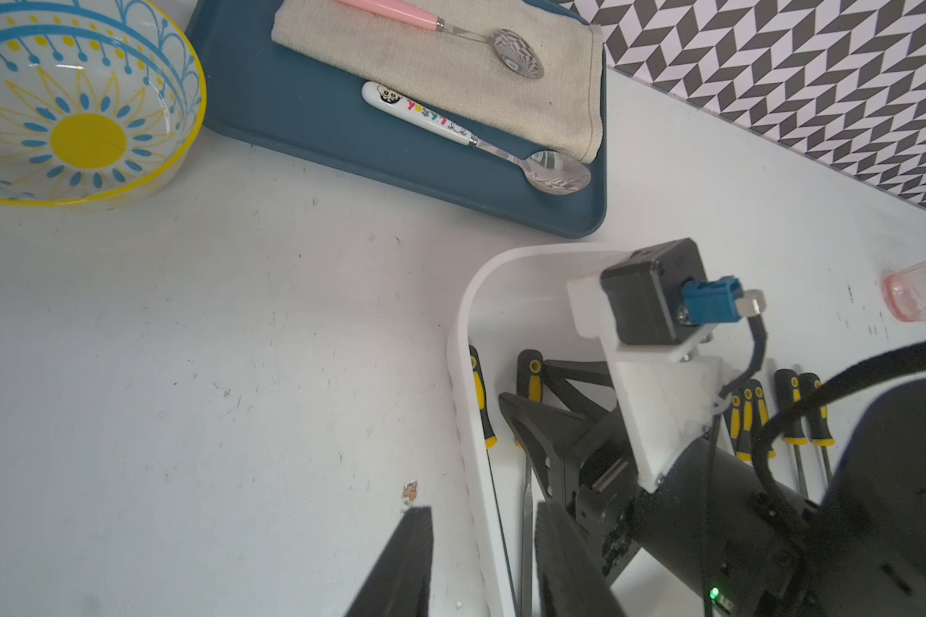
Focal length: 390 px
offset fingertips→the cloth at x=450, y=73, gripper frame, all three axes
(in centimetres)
left 0.4; up 9.2; forward 30.2
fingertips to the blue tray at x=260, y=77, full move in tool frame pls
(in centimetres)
left 14.0; up 8.9; forward 25.1
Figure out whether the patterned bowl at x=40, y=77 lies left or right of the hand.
left
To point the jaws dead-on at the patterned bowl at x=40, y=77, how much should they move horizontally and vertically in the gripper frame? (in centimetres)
left 24.0; up 8.9
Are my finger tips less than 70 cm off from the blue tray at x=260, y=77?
yes
